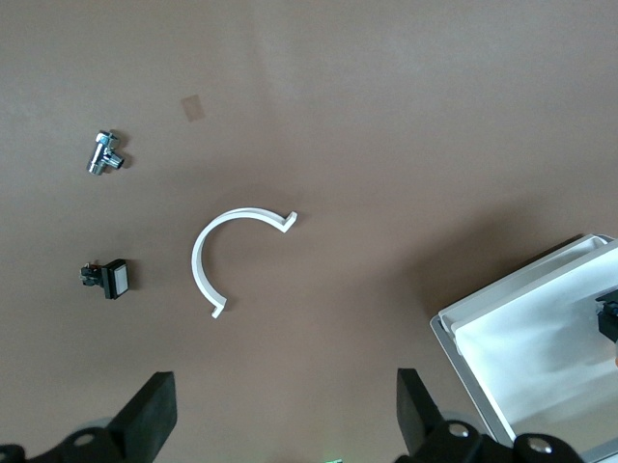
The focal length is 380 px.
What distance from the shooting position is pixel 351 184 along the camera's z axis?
1.696 feet

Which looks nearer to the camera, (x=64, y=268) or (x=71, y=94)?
(x=71, y=94)

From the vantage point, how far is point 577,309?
487mm

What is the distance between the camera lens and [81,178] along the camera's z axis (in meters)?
0.507

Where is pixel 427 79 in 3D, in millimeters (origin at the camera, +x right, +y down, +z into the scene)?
(147, -199, 475)

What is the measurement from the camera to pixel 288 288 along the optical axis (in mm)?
566

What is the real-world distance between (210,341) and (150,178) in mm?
268

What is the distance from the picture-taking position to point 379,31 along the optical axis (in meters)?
0.456

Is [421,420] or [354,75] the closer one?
[421,420]

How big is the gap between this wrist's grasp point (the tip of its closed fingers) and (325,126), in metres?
0.387

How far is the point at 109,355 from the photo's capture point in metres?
0.598

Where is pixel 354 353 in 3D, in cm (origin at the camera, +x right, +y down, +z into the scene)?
(6.9, 19.1, 60.6)

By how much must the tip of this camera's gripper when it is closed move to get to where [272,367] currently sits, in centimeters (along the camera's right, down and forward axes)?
(-5.4, 15.5, 44.8)

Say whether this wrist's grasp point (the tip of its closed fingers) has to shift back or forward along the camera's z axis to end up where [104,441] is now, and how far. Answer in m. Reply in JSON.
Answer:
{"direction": "back", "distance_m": 0.062}

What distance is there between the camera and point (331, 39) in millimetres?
458

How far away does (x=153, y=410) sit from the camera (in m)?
0.129

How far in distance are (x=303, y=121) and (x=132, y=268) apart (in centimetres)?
32.9

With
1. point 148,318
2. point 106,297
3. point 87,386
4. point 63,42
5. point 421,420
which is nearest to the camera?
point 421,420

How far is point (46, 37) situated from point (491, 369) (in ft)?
2.212

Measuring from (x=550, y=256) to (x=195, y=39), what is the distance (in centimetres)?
56.7

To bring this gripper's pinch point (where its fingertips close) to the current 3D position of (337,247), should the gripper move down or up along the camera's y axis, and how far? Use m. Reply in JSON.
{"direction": "up", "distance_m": 0.045}

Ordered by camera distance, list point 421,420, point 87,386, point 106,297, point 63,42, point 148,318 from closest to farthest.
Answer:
point 421,420, point 63,42, point 106,297, point 148,318, point 87,386

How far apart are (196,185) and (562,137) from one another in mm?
501

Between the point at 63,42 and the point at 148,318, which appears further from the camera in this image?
the point at 148,318

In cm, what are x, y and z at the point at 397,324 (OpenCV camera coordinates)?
(13.5, 14.1, 59.0)

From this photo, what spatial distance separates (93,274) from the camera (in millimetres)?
535

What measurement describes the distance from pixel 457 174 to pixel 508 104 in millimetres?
108
